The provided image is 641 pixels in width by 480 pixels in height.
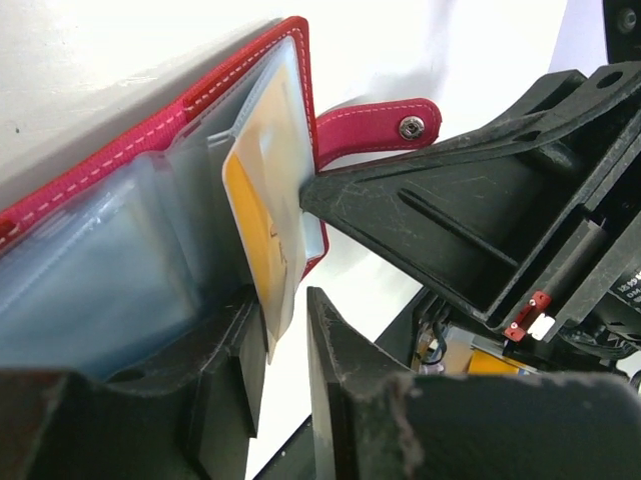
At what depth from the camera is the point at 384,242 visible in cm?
16.6

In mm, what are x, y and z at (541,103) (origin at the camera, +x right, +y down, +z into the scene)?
(89, -55, 179)

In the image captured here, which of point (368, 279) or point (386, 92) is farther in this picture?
point (368, 279)

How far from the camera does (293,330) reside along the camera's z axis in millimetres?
215

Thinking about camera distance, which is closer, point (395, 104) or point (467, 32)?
point (395, 104)

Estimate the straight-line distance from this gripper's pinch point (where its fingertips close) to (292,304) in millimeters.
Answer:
19

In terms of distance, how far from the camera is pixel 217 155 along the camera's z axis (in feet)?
0.38

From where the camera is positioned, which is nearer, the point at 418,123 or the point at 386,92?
the point at 418,123

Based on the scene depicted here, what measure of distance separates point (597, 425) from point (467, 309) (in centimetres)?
13.6

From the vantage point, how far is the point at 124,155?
0.338 ft

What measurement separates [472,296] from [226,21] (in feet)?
0.41

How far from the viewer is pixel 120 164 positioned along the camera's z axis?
0.10 m

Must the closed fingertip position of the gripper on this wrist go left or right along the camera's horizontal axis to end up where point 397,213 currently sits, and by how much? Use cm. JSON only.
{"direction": "right", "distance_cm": 4.0}

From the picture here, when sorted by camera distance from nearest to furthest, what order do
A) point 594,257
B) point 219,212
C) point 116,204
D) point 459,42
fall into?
point 116,204 → point 219,212 → point 594,257 → point 459,42

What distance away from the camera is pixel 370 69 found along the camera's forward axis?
0.646 feet

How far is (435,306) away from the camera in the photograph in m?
0.42

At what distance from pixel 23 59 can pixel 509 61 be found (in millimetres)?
396

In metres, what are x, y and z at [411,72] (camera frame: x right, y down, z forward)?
(0.048, -0.089, 0.233)

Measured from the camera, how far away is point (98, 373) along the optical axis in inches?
4.45

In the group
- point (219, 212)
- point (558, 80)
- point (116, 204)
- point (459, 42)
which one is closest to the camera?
point (116, 204)

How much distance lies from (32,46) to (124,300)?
0.06m

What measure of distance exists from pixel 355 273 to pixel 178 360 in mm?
181

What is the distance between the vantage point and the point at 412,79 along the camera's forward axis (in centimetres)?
23.6

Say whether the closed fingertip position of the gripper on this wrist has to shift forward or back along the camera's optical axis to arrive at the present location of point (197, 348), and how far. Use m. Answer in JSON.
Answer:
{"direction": "back", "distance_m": 0.062}

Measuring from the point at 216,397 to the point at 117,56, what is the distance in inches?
3.19

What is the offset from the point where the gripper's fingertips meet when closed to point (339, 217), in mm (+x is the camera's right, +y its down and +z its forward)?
(19, -27, 15)

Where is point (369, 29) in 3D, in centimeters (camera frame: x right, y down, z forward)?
(2.0, -9.0, 18.7)
